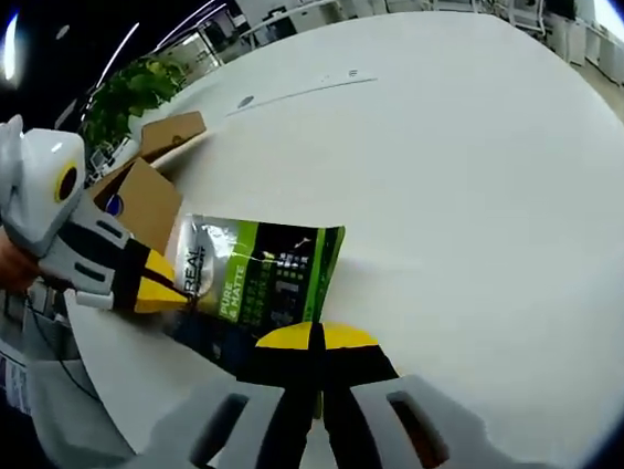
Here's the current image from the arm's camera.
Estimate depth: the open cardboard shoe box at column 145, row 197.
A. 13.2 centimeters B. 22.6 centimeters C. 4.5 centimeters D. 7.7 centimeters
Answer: B
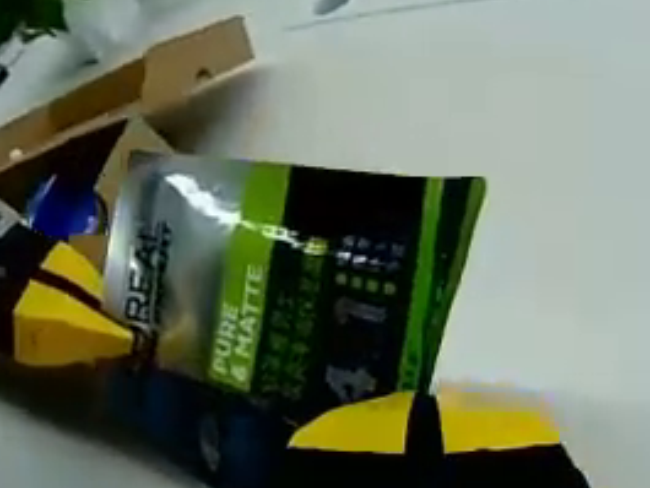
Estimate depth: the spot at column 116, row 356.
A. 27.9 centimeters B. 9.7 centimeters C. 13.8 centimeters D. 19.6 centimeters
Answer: D
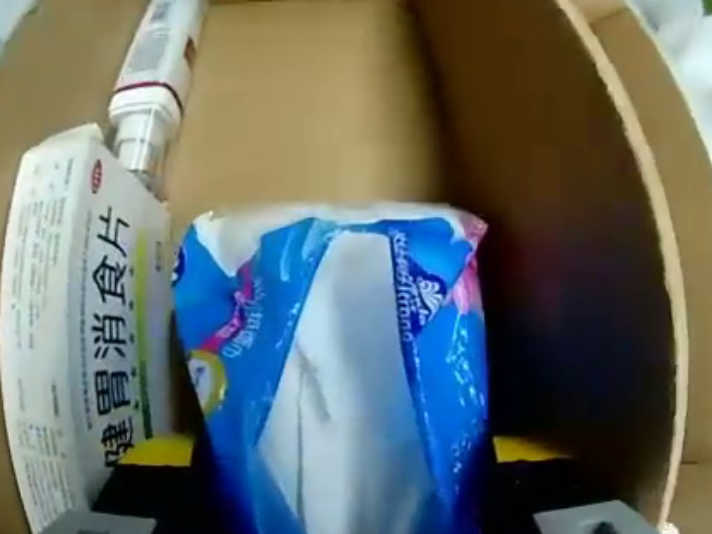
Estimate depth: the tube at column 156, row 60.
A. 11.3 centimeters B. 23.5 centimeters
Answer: A
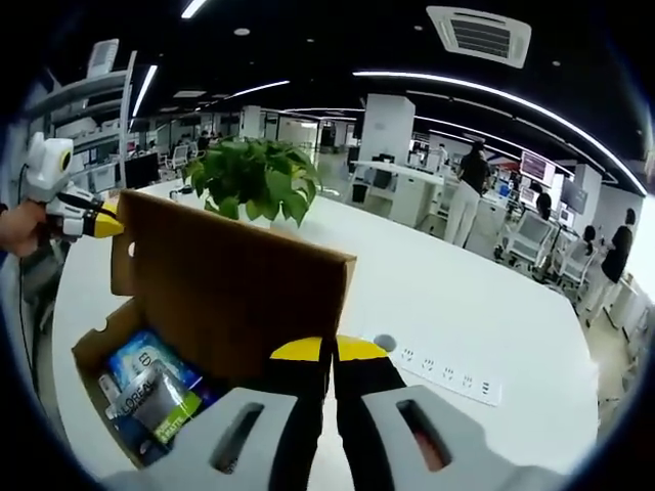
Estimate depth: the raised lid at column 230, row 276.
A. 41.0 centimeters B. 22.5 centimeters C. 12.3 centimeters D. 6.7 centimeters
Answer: C
